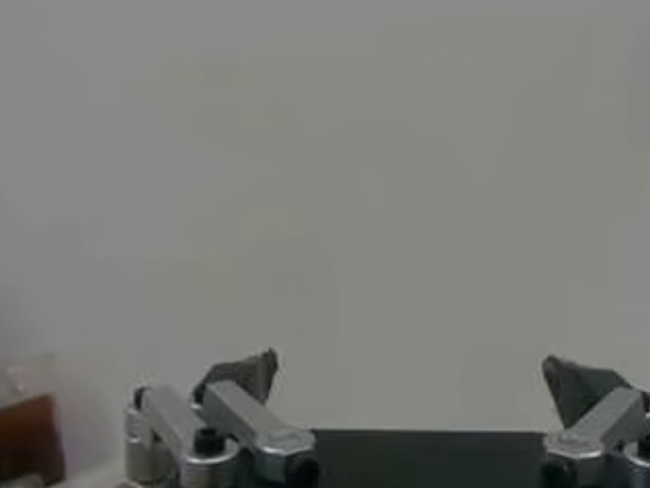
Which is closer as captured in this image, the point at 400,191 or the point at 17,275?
the point at 400,191

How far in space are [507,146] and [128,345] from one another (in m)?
0.422

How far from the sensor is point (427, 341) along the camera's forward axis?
629 millimetres

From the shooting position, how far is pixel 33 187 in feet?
2.355

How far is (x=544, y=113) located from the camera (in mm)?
589

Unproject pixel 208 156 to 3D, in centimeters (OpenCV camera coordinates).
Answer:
(-11.2, -8.5, 66.9)

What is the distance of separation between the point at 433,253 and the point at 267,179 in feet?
0.571

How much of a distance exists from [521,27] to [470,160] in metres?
0.128

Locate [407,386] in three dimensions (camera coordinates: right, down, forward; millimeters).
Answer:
(78, 133, 637)

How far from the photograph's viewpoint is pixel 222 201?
2.195 ft

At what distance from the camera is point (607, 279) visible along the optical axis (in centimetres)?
58.7

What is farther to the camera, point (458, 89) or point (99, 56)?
point (99, 56)

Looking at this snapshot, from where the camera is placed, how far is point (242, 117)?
2.156ft

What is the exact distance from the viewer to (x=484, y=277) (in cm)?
61.2

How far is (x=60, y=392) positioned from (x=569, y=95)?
1.914 feet

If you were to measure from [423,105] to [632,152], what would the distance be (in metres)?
0.191

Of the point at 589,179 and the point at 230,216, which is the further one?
the point at 230,216

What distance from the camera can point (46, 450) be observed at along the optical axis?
678 mm

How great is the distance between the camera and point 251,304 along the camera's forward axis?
2.198ft

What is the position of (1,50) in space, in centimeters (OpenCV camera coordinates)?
(-33.2, -20.0, 71.5)

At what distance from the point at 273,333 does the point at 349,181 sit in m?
0.164
